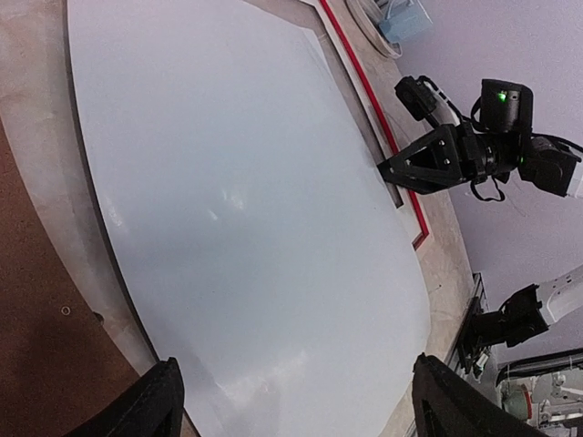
**Question:** How far is the white sheet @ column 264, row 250 beyond where the jaws currently end, along the gripper axis?
(1) 60mm
(2) 117mm
**Answer:** (2) 117mm

**Question:** Measure the sideways offset of the white sheet from the jaws.
**Answer:** Left by 19mm

